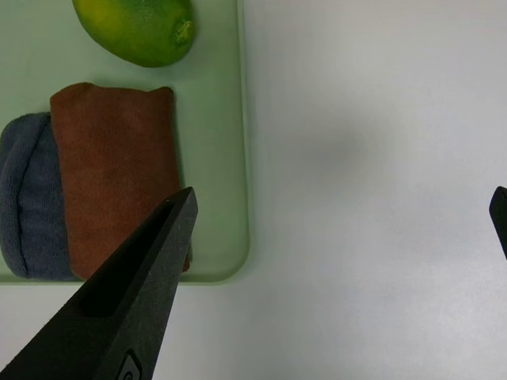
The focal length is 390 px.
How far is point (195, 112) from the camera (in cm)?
30.2
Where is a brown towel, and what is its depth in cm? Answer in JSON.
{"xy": [111, 121], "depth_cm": 26.0}
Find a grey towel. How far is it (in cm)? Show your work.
Position in the image: (29, 188)
Opposite edges: (17, 118), (39, 278)
Apparent size = √((39 − 17)² + (278 − 118)²) = 162 px
Real size ≈ 12.1 cm
Distance from the camera = focal length × real size / apparent size = 390 × 12.1 / 162 = 29.1 cm
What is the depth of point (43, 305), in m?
0.329
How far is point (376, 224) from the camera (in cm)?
28.9
